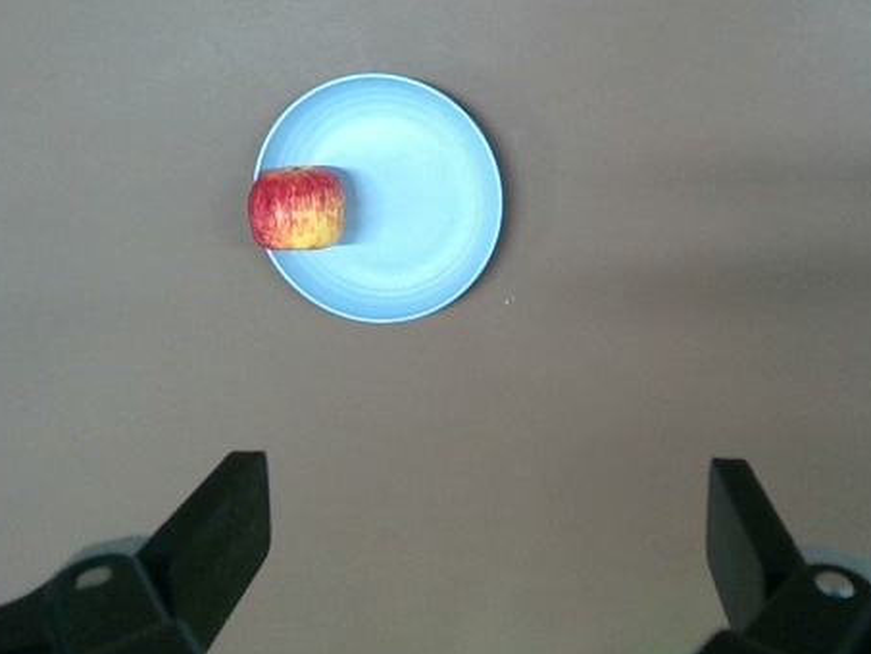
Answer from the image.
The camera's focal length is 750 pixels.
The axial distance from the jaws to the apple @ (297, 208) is 38.8cm.
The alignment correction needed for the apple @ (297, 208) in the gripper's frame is 16.7cm to the left and 3.6cm up.
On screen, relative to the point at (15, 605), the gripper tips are higher.
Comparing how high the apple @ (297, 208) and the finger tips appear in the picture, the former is higher.
